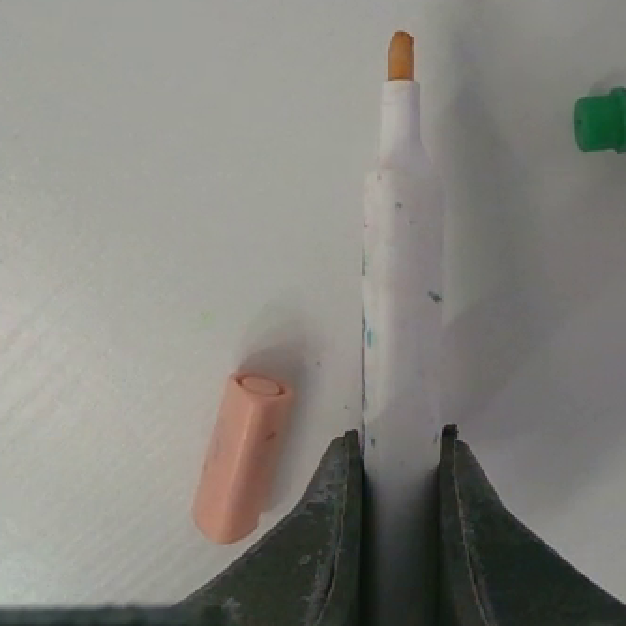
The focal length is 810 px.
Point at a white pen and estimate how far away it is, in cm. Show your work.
Pixel: (403, 197)
Endpoints: (364, 395), (437, 395)
Size in the image = 437 - 364 = 73 px
True size ≈ 1.1 cm
Distance = focal length · true size / size in the image = 810 · 1.1 / 73 = 12.2 cm
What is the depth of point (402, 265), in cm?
11.8
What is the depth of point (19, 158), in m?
0.13
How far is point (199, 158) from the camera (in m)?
0.13
